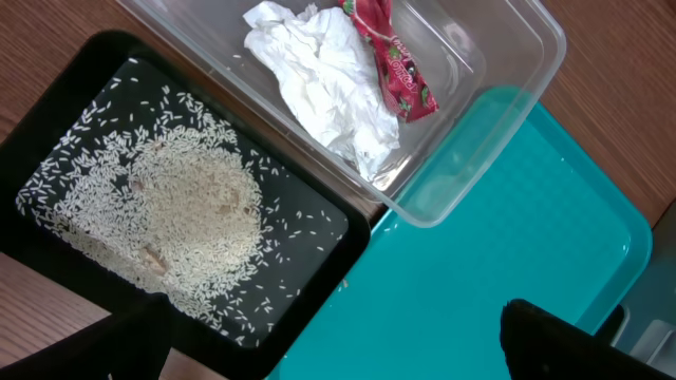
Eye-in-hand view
Measured left/right from the fingertips, the red snack wrapper sits 0.06 m right.
In the pointing direction, the distance still to close between the jaws and the black tray near [29, 243] is 0.16 m.
For the arm to point straight at the red snack wrapper, its up/down shift in the gripper's own frame is 0.02 m up.
